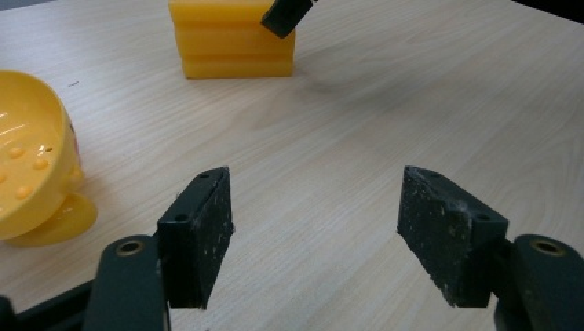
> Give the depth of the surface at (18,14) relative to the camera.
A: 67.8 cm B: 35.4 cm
B
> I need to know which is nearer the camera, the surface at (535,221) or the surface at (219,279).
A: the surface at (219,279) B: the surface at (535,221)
A
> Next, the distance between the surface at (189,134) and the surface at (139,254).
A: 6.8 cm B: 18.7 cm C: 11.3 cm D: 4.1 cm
B
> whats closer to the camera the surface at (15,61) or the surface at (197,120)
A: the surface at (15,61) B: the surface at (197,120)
B
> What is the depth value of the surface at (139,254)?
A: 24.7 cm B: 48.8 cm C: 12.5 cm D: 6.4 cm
D
